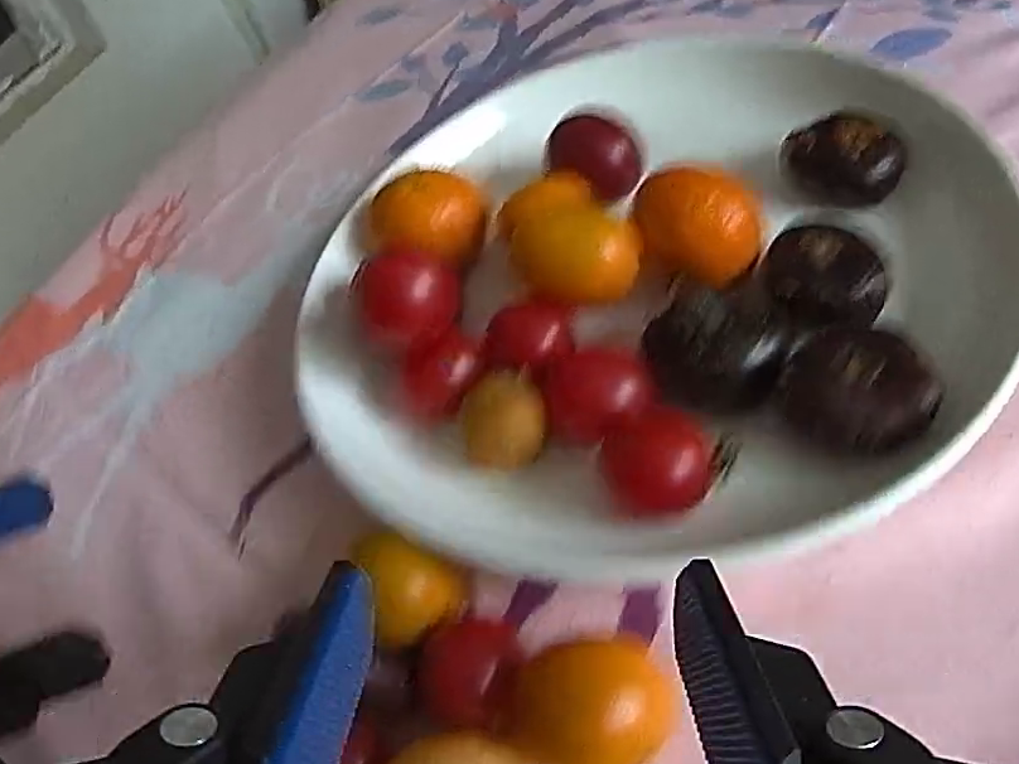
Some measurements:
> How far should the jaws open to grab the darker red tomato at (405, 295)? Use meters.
0.036 m
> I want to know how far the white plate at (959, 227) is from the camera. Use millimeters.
232 mm
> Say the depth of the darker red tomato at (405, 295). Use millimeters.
255 mm
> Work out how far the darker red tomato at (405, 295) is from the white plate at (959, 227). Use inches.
7.5 in
